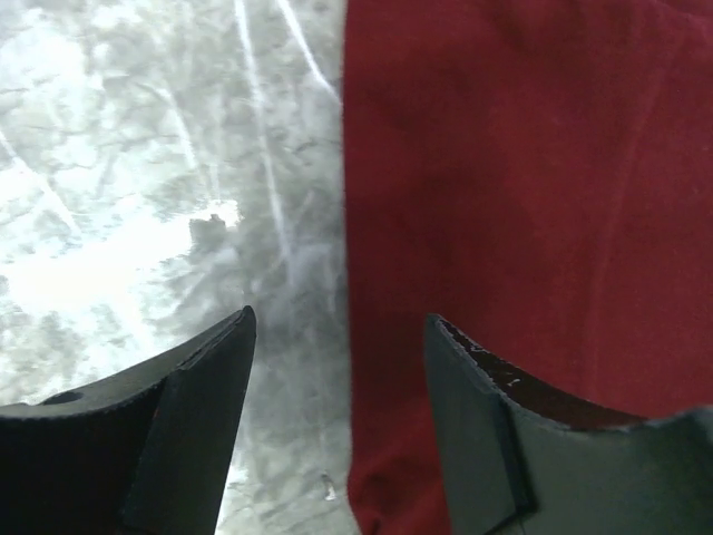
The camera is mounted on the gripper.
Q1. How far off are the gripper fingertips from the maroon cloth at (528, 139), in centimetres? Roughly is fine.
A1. about 10 centimeters

